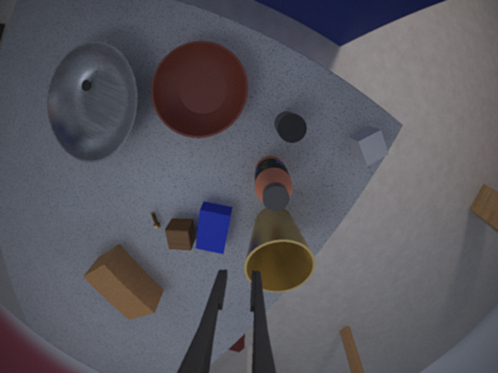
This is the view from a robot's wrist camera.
The cup at column 280, row 256 lies roughly 21.5 cm from the fingertips.
With respect to the fingers, the bottle at column 272, row 183 is located on the right.
The bowl at column 96, row 109 lies roughly 34.4 cm from the fingertips.
Laterally, the cube at column 180, row 234 lies away from the gripper tips by 10.7 cm to the left.
